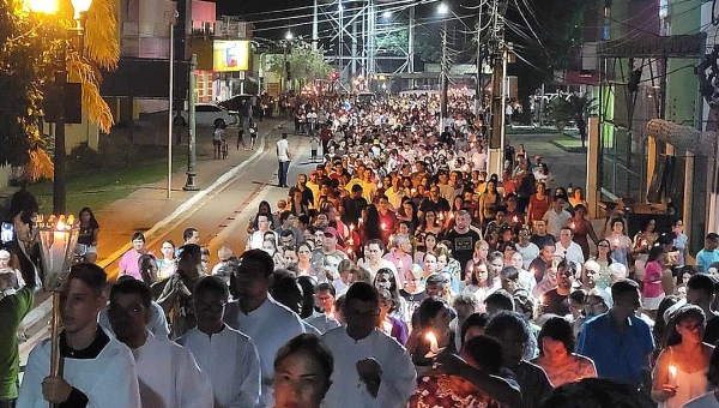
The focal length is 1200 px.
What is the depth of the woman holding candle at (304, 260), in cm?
1288.3
